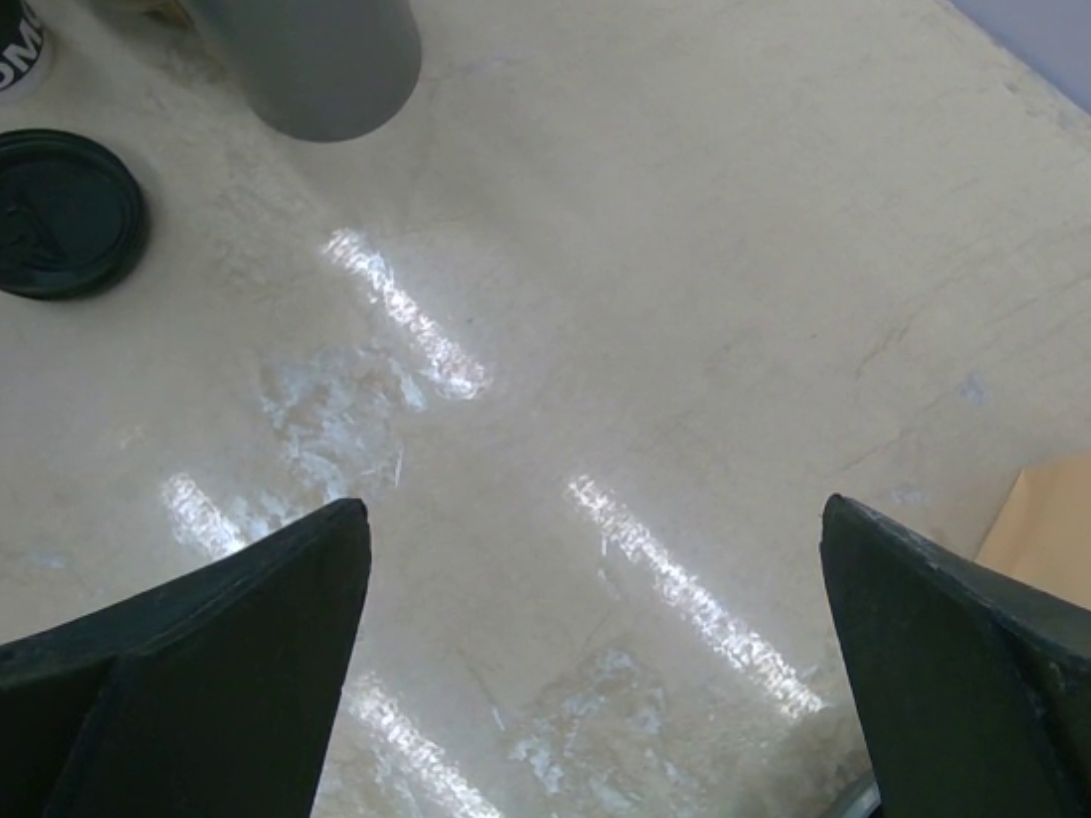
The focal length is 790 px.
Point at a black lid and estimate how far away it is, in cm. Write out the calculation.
Position in the image: (50, 219)
Opposite edges: (48, 130), (48, 298)
Size in pixels = 298 − 130 = 168 px
Actual size ≈ 8.9 cm
Distance = focal length × actual size ÷ size in pixels = 790 × 8.9 ÷ 168 = 41.9 cm
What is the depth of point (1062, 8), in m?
0.424
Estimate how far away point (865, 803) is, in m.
0.321
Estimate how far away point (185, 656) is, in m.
0.083
